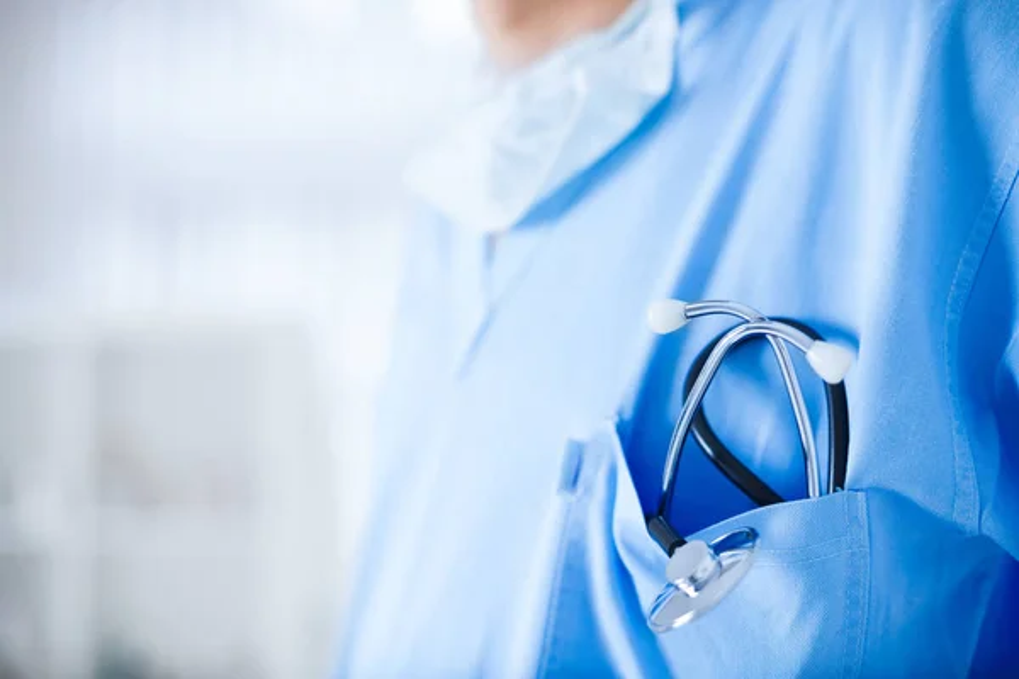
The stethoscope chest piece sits 0.431 m from the camera.
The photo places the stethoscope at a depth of 0.450 m.
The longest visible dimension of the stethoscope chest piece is 0.045 m.
